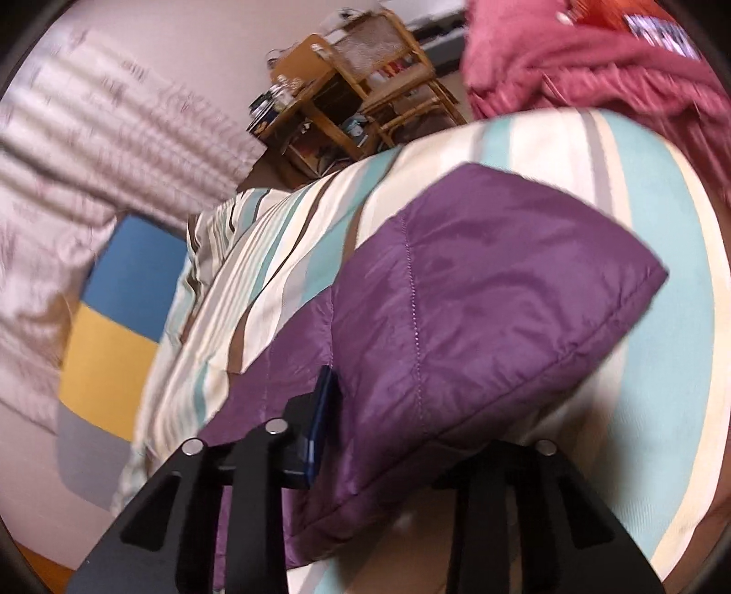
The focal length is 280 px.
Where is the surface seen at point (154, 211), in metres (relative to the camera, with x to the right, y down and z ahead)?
(-0.827, -0.377, 0.838)

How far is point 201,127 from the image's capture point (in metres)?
0.946

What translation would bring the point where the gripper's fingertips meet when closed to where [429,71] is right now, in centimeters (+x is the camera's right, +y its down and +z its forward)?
(28.4, -106.1, 75.1)

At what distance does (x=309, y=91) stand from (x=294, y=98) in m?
0.227

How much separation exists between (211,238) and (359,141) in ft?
3.182

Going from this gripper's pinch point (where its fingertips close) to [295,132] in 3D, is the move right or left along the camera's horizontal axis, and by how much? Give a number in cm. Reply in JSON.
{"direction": "left", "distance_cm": 35.7}

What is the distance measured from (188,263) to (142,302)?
0.230 m

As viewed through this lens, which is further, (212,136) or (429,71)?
(212,136)

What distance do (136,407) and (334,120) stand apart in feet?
5.491

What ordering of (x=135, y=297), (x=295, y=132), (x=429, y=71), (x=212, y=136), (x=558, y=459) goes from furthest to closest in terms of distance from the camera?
(x=295, y=132) > (x=212, y=136) > (x=429, y=71) > (x=135, y=297) > (x=558, y=459)

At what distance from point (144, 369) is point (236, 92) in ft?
5.110

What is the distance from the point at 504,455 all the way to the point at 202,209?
1.252m

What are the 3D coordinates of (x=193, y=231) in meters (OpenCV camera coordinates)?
(-0.547, -0.239, 0.759)

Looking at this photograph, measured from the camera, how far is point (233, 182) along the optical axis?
1.124 m

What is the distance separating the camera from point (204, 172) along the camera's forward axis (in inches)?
39.09

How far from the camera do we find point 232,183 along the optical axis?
3.673 ft

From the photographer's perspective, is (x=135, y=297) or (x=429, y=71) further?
(x=429, y=71)

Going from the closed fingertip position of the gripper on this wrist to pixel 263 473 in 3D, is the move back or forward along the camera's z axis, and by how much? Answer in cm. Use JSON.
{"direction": "back", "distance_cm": 7.3}

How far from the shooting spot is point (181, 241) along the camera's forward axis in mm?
899

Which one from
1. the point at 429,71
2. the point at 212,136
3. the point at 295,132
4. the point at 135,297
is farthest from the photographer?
the point at 295,132

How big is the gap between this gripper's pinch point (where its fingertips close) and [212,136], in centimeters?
138.4

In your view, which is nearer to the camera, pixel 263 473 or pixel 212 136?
pixel 263 473

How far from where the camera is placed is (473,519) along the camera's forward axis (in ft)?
0.141

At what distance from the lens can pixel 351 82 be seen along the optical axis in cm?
108.6

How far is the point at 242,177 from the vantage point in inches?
45.18

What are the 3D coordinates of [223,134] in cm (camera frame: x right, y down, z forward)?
(-67.0, -81.8, 103.2)

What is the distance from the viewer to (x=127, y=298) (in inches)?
29.09
